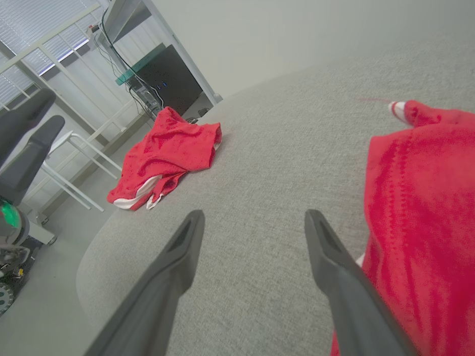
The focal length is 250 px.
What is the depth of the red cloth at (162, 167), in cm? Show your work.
Real size ~ 15.6 cm
Edge pixels: (130, 209), (196, 125)
Size in the image = sqrt((196 - 130)**2 + (209 - 125)**2) = 107 px
Depth = focal length * real size / size in the image = 250 * 15.6 / 107 = 36.4 cm
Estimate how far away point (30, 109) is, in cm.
16.1
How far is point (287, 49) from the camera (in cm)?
73.7
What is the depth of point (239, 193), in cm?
23.7
